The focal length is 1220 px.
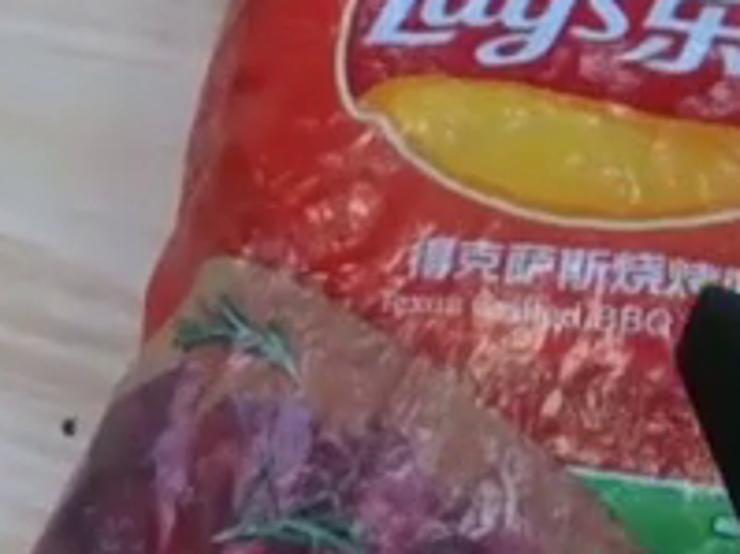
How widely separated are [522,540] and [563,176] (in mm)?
53

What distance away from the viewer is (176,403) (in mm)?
170

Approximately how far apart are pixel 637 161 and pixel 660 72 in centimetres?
1.7

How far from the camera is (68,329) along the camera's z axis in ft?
0.793

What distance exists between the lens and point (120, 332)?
0.242 meters

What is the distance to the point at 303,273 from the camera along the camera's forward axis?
0.569ft

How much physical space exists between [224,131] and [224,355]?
44 mm

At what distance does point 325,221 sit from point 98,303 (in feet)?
0.276

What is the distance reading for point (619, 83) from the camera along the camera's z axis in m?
0.186

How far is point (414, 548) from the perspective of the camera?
0.501 ft

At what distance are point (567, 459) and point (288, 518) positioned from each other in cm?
3.6

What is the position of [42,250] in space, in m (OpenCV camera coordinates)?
(-0.069, -0.006, 0.250)

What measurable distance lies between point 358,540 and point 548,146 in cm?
6.3

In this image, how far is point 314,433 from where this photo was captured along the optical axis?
0.161 metres

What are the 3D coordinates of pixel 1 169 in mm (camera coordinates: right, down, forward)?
(-81, -24, 259)

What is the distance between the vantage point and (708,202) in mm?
175

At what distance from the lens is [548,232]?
0.565ft

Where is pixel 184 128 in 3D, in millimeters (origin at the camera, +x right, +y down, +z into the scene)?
(-41, -32, 265)
